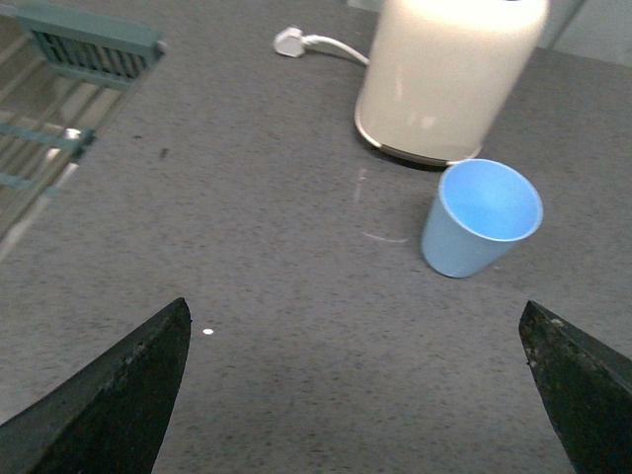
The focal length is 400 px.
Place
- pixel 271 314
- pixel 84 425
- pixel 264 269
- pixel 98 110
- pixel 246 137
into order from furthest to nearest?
pixel 98 110 → pixel 246 137 → pixel 264 269 → pixel 271 314 → pixel 84 425

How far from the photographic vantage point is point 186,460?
0.261 m

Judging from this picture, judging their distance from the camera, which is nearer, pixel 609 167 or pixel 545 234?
pixel 545 234

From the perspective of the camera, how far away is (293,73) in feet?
1.615

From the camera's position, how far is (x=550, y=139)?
462 mm

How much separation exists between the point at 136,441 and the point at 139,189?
0.343 m

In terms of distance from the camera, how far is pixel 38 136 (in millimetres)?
452

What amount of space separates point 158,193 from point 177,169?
3.4cm

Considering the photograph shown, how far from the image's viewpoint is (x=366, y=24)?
567 millimetres

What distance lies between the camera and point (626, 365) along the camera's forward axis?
7.6 centimetres

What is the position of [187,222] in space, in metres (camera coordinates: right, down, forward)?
(-0.118, -0.018, 0.361)

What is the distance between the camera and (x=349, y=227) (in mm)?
373

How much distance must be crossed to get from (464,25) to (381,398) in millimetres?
285

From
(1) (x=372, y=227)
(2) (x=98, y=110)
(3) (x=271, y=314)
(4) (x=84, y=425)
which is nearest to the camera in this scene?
(4) (x=84, y=425)

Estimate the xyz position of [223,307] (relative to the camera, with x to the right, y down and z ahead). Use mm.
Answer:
(-74, 53, 320)

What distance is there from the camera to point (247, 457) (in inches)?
10.41

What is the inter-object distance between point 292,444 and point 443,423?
0.111 meters

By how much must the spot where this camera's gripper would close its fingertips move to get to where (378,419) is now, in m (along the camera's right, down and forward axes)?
(0.037, 0.106, 0.182)

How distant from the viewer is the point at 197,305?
0.319 m

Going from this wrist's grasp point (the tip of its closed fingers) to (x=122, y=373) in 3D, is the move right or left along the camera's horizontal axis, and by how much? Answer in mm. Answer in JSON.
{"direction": "left", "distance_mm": 44}

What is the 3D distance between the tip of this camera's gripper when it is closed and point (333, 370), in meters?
0.212

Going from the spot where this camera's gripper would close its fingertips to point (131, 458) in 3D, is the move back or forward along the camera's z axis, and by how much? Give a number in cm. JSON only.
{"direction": "back", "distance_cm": 2.5}

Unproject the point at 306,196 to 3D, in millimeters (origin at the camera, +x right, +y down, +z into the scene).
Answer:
(-9, -46, 388)

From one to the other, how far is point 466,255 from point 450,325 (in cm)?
6.3

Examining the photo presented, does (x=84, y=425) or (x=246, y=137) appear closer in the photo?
(x=84, y=425)

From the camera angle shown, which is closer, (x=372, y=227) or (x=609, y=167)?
(x=372, y=227)

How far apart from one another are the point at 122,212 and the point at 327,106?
0.254 metres
